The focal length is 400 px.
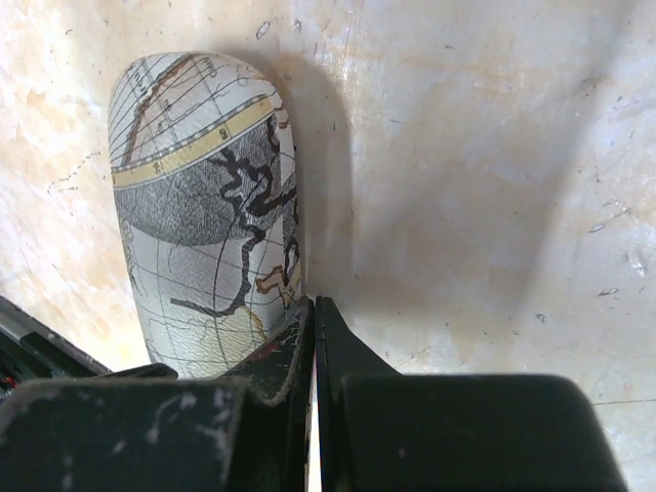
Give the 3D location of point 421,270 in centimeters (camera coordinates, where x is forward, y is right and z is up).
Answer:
(12.7, 3.0, -0.7)

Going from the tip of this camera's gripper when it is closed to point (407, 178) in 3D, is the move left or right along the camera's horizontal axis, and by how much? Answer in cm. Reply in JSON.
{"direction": "right", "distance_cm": 2.7}

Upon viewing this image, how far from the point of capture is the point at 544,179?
0.328ft

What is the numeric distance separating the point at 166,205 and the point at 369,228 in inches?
2.47

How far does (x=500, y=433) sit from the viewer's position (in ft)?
0.10

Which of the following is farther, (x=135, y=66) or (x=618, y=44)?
(x=135, y=66)

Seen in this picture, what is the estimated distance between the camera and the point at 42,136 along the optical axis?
211 mm

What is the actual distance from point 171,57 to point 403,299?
101 millimetres

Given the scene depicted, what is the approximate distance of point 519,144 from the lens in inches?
3.94

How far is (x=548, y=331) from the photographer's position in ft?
0.37

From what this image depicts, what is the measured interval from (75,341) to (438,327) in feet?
0.91

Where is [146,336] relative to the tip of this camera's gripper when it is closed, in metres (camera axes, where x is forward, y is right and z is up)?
(0.002, -0.065, -0.013)

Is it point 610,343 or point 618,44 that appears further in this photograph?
point 610,343

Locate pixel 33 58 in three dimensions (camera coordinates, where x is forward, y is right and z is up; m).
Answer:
(0.190, -0.141, 0.091)

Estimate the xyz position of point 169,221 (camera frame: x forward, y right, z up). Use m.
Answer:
(0.120, -0.047, 0.008)

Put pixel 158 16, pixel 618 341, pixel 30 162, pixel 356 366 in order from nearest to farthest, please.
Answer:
1. pixel 356 366
2. pixel 618 341
3. pixel 158 16
4. pixel 30 162

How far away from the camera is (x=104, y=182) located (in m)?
0.20

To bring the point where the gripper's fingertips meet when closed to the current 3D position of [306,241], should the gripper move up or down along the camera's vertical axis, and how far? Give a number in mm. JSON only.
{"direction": "up", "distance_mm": 23}

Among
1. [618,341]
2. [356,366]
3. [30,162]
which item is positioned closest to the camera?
[356,366]

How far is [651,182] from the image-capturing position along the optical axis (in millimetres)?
89

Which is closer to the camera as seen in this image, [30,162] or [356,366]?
[356,366]

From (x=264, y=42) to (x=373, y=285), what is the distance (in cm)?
8.6

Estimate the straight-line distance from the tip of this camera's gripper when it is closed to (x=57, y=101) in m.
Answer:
0.16

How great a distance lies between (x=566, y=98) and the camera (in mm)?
92

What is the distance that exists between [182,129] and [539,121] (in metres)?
0.09

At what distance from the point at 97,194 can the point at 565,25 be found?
0.683 feet

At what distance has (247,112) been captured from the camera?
0.353 feet
